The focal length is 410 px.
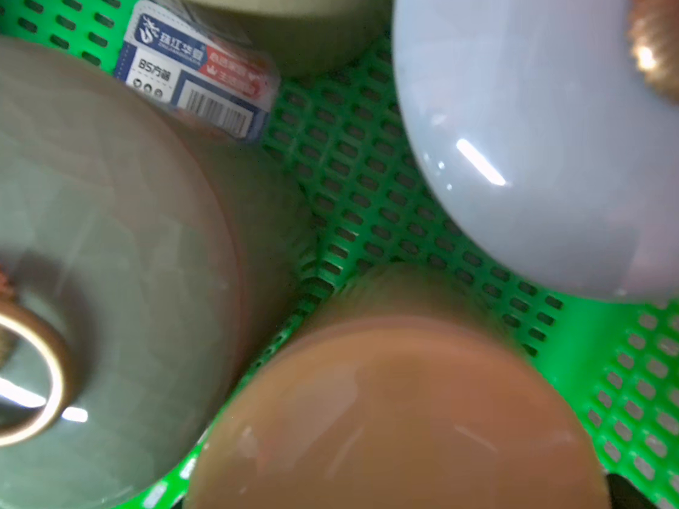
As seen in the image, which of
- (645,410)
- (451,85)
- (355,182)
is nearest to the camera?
(451,85)

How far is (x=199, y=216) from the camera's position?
0.241 feet

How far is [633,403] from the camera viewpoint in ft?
0.379

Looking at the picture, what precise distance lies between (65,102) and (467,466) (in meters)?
0.082

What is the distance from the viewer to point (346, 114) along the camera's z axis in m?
0.150

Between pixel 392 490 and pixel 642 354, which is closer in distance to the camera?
pixel 392 490

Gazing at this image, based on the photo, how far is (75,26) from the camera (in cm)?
16.3

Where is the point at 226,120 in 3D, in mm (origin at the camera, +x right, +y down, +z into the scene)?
(-39, -45, 157)

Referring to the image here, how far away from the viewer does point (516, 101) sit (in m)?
0.057

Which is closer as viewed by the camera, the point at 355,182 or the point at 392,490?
the point at 392,490

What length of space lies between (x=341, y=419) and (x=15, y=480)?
0.182 feet

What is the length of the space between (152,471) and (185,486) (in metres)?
0.067

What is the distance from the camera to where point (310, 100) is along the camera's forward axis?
15.2 centimetres

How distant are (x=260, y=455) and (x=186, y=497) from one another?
19 mm

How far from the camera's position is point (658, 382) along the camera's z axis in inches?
4.33

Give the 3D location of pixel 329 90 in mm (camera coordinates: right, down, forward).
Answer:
(-2, -54, 151)

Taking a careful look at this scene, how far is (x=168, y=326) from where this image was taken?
72 millimetres
